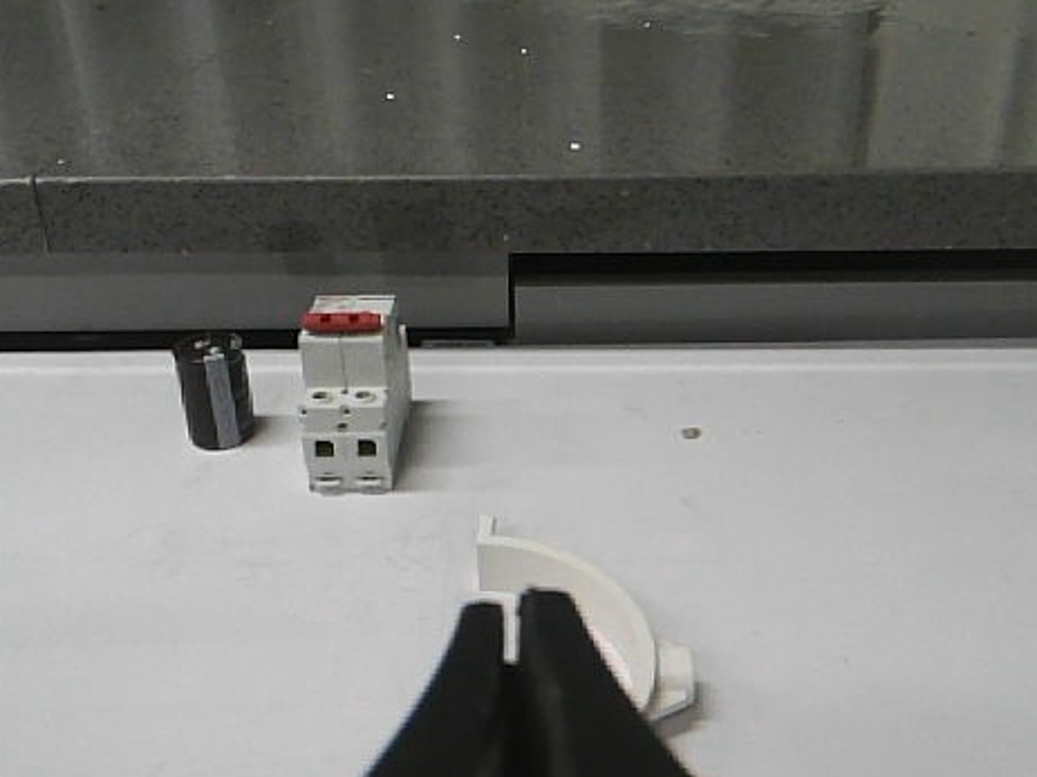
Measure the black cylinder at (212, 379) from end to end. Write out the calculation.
Actual span ≈ 5.2 cm
Opposite edges: (205, 335), (225, 449)
Apparent span = √((225 - 205)² + (449 - 335)²) = 116 px
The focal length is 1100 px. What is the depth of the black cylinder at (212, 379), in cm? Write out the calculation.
Distance from the camera = focal length · actual span / apparent span = 1100 · 5.2 / 116 = 49.3 cm
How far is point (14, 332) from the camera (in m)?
0.596
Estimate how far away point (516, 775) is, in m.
0.092
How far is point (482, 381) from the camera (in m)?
0.548
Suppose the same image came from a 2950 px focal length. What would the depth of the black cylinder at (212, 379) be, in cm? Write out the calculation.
Distance from the camera = focal length · actual span / apparent span = 2950 · 5.2 / 116 = 132.2 cm
